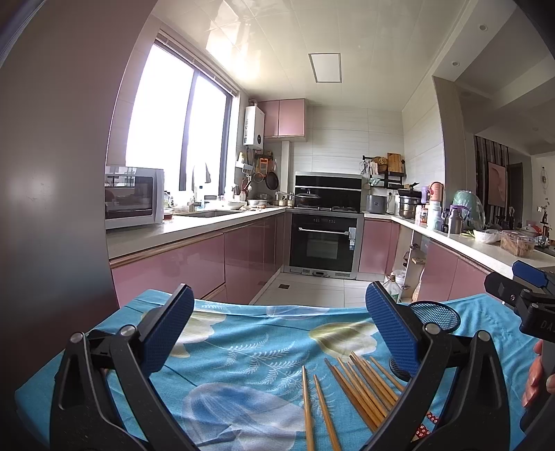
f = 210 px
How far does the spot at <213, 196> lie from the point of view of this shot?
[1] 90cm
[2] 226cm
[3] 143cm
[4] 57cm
[2]

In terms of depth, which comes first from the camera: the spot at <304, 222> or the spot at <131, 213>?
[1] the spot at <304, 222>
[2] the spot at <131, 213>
[2]

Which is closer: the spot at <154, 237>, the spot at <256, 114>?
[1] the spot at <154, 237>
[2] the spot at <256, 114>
[1]

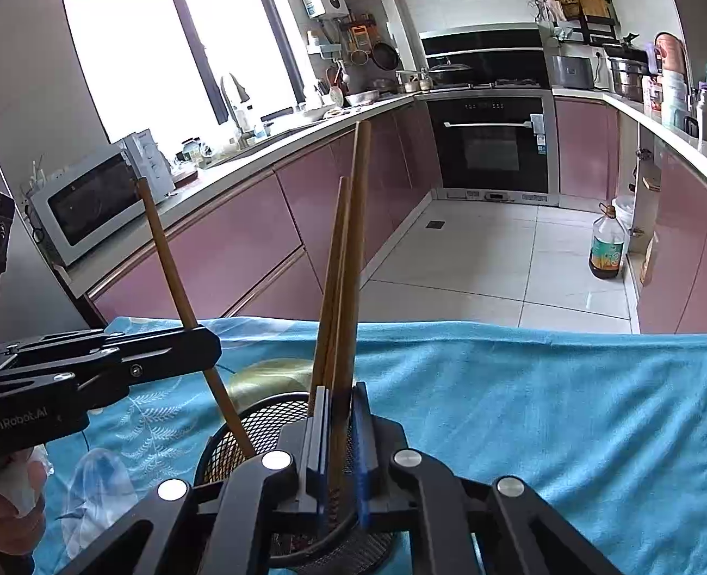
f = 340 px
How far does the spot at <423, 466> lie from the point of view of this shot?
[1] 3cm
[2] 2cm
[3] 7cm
[3]

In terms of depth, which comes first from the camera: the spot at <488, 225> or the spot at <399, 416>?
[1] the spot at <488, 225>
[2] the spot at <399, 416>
[2]

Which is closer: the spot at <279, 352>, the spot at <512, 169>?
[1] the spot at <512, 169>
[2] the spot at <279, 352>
[2]

